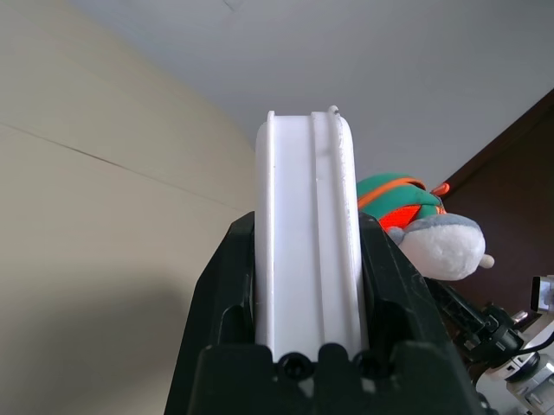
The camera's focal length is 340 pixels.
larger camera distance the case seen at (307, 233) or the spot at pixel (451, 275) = spot at pixel (451, 275)
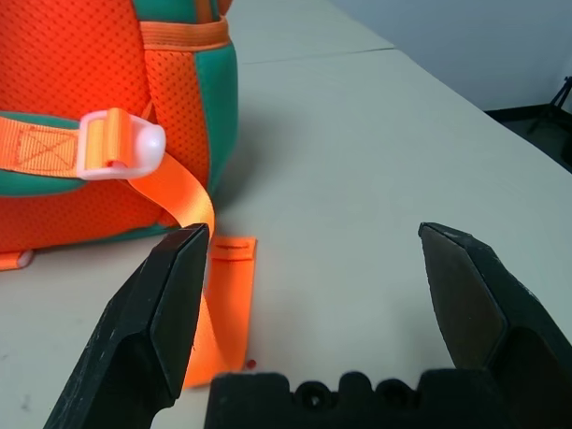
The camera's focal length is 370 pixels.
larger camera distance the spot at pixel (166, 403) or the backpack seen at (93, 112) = backpack seen at (93, 112)
